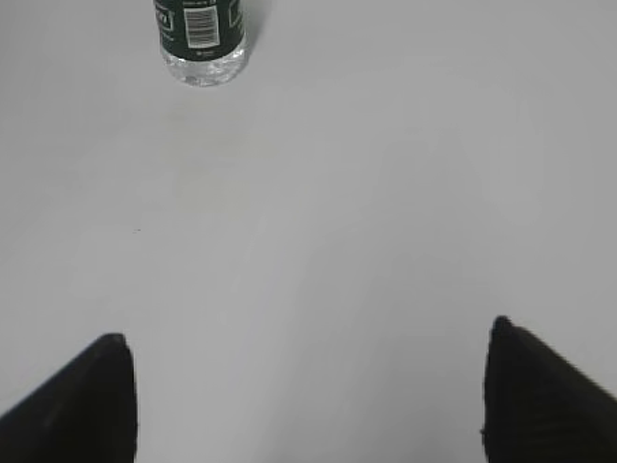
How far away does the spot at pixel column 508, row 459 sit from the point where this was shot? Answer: 109 mm
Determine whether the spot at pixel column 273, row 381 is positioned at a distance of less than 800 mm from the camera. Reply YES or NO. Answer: YES
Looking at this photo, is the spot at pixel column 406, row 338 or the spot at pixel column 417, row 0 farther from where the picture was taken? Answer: The spot at pixel column 417, row 0
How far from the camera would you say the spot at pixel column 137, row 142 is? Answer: 443 mm
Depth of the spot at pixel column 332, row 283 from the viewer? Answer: 380 mm
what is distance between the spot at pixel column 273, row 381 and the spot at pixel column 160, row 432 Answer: 59 mm
